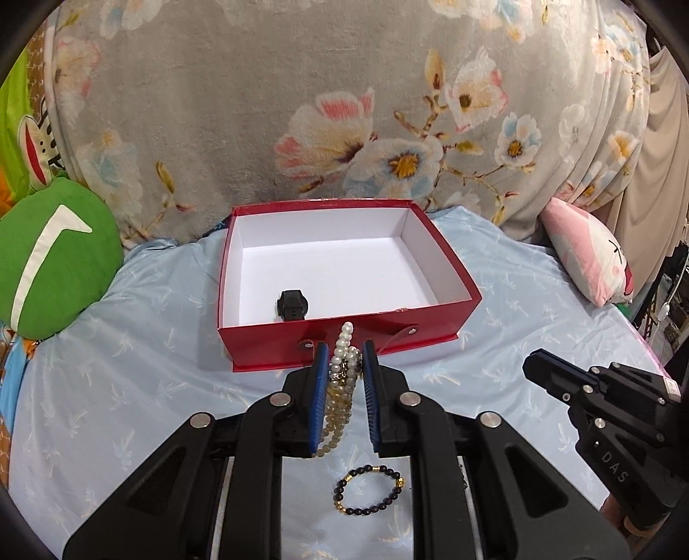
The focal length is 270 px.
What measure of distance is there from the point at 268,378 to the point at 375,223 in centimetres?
33.4

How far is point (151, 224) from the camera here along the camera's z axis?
444 mm

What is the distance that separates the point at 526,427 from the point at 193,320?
1.634 ft

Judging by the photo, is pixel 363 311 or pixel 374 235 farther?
pixel 374 235

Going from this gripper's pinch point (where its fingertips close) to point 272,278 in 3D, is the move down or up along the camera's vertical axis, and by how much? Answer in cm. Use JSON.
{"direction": "up", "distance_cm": 3.7}

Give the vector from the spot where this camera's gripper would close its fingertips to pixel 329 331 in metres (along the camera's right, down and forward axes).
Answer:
(-0.016, 0.021, 0.151)

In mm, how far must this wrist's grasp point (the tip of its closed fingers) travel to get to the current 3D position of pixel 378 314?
154

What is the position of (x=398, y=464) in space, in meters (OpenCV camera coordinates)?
(0.057, 0.195, 0.226)

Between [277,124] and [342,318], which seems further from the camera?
[277,124]

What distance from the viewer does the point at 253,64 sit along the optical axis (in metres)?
0.287

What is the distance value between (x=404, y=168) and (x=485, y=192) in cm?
25.5

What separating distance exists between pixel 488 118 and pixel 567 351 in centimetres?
50.4

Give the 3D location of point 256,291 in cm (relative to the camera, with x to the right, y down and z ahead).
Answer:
(-13.8, 1.8, 39.7)

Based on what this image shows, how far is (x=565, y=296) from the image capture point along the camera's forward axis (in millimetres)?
492

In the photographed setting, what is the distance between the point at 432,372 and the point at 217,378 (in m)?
0.278

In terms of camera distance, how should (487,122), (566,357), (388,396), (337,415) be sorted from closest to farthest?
(388,396), (337,415), (566,357), (487,122)

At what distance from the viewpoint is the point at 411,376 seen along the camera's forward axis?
0.319 meters

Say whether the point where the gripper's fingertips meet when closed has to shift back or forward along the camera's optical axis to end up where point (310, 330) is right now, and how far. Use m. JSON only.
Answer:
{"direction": "forward", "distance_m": 0.143}

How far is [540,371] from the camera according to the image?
0.119 m

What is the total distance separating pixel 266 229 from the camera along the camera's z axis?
446 mm

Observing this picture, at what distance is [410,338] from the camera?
0.345 metres

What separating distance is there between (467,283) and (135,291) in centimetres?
54.6

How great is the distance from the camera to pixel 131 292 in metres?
0.362

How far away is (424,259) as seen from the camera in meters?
0.454

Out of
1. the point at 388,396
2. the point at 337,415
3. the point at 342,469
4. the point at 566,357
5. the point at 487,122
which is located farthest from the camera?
the point at 487,122

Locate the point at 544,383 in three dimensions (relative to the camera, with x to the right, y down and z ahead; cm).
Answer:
(11.7, 6.0, 11.3)

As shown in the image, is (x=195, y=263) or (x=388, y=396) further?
(x=195, y=263)
